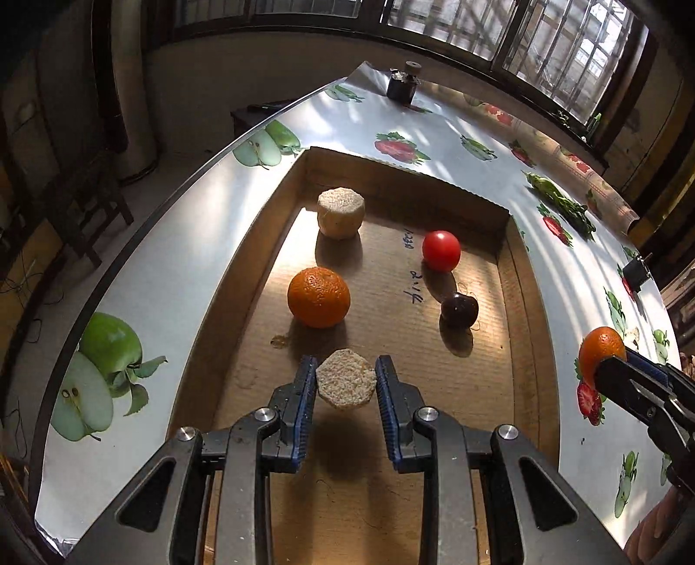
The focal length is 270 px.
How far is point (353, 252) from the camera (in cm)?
19.1
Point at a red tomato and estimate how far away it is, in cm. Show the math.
Position in the image: (440, 246)
Edge pixels: (441, 230), (441, 271)
Size in pixels = 271 - 230 = 41 px
Real size: about 2.9 cm
Depth = focal length * real size / size in pixels = 270 * 2.9 / 41 = 19.1 cm
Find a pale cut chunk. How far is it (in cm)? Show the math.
Position in the image: (346, 379)
Edge pixels: (326, 401), (366, 361)
Size in pixels = sqrt((366 - 326)^2 + (401 - 361)^2) = 57 px
Real size: about 2.5 cm
Depth = focal length * real size / size in pixels = 270 * 2.5 / 57 = 11.8 cm
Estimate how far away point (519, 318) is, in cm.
17.7
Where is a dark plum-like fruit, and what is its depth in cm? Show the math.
Position in the image: (459, 308)
Edge pixels: (454, 327), (464, 294)
Size in pixels = sqrt((464 - 454)^2 + (327 - 294)^2) = 34 px
Real size: about 2.2 cm
Depth = focal length * real size / size in pixels = 270 * 2.2 / 34 = 17.5 cm
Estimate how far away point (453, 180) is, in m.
0.288
